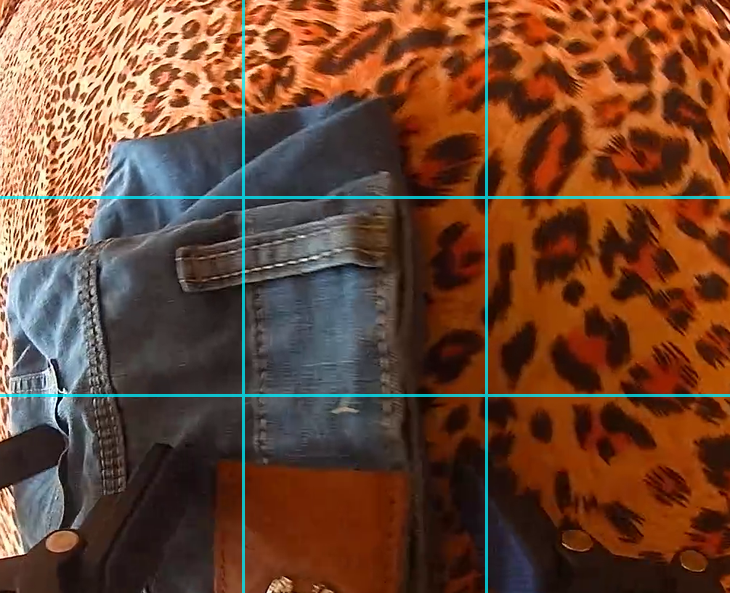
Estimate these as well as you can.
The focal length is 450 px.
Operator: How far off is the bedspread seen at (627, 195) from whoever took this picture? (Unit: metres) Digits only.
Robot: 0.104
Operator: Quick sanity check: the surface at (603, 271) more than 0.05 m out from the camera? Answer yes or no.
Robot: yes
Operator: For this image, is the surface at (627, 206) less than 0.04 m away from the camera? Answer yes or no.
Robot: no
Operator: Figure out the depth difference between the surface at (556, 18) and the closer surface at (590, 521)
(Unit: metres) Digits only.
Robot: 0.022
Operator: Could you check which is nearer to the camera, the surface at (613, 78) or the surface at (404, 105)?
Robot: surface at (613, 78)
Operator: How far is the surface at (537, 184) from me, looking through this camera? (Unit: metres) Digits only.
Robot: 0.116
